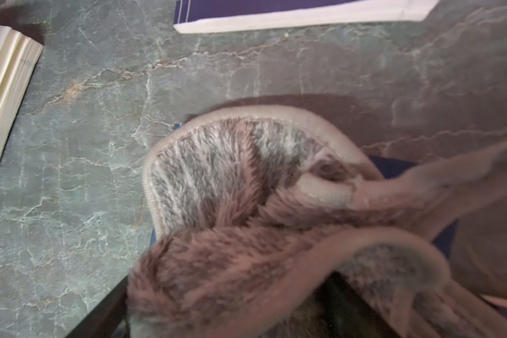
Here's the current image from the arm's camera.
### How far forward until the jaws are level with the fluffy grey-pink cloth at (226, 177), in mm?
35 mm.

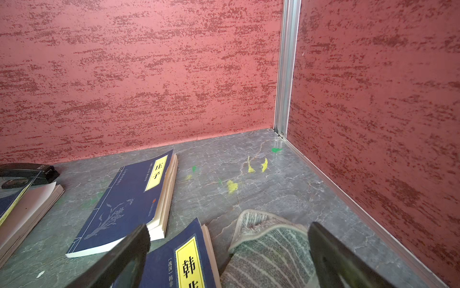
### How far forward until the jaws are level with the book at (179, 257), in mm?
52 mm.

